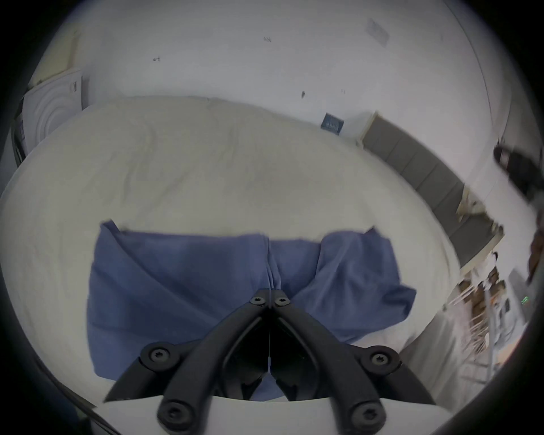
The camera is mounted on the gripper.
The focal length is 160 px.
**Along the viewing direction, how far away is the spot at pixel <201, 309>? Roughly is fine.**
13 cm

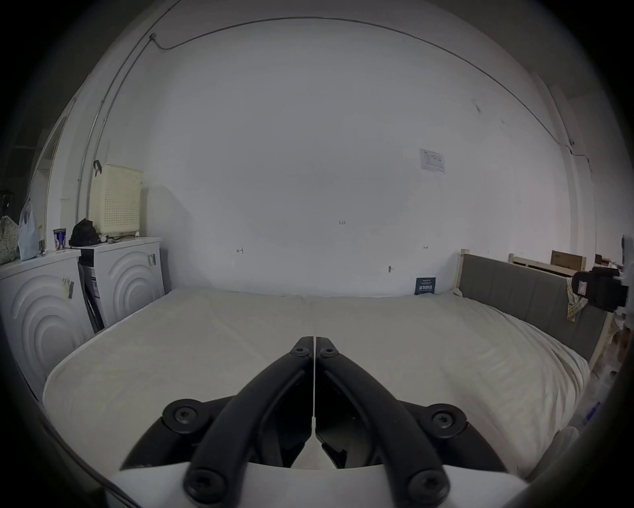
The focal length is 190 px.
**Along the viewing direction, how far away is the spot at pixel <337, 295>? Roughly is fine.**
120 cm

